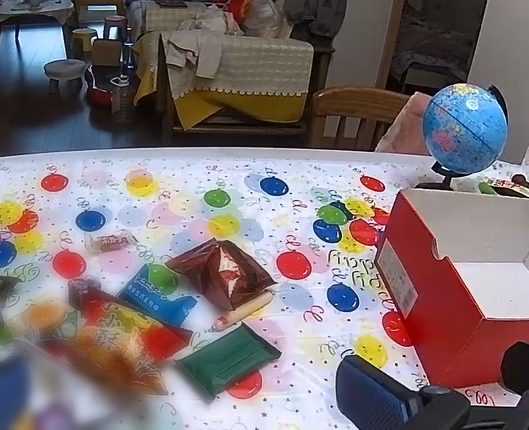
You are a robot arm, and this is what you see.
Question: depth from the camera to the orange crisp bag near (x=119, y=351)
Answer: Maybe 348 millimetres.

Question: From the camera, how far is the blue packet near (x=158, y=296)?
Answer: Roughly 431 millimetres.

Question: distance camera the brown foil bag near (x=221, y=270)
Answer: Somewhere near 479 millimetres.

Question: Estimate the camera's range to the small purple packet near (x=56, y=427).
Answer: About 328 millimetres from the camera.

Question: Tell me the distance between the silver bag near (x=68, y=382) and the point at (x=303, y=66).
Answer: Roughly 2042 millimetres.

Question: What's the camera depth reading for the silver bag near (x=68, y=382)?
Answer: About 342 millimetres.

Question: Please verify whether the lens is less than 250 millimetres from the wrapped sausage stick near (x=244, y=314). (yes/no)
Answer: No

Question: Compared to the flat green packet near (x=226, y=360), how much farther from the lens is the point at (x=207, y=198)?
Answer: About 236 millimetres further away.

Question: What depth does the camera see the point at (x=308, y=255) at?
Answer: It's about 593 millimetres away.

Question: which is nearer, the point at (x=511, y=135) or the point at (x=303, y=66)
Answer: It's the point at (x=511, y=135).

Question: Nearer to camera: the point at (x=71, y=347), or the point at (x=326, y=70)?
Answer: Going with the point at (x=71, y=347).

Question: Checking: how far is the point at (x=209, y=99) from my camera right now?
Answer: About 2221 millimetres from the camera.

